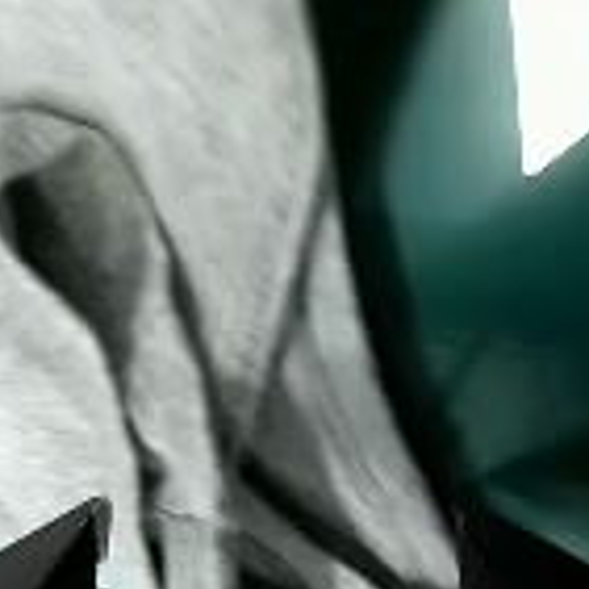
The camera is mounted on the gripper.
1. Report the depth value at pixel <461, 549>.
approx. 16.7 centimetres
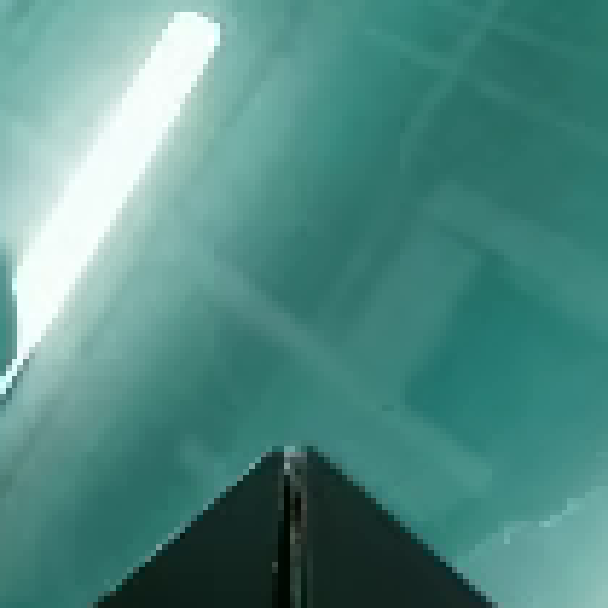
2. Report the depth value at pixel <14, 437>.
approx. 68.1 centimetres
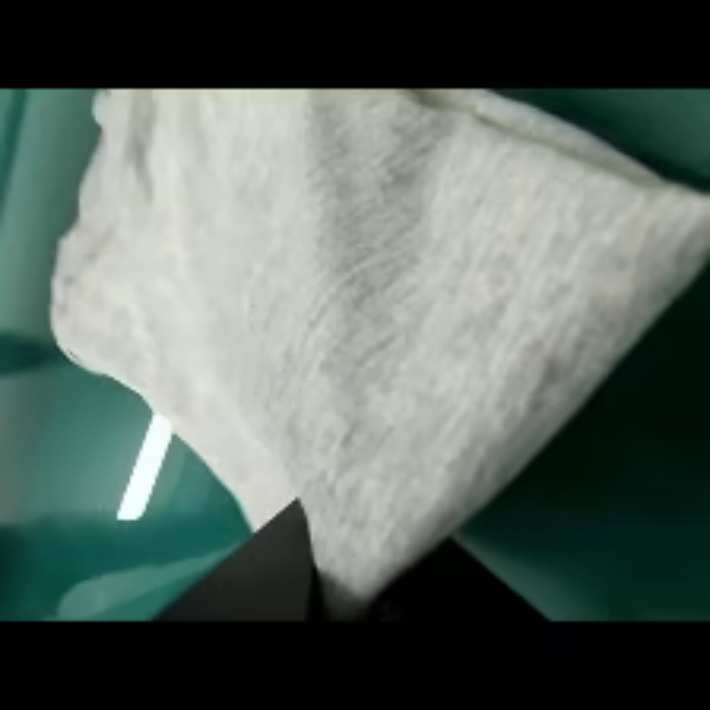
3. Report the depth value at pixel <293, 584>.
approx. 12.1 centimetres
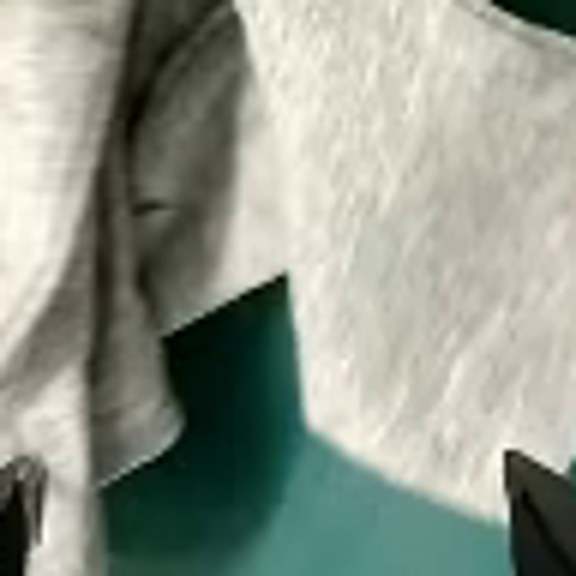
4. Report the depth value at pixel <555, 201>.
approx. 22.7 centimetres
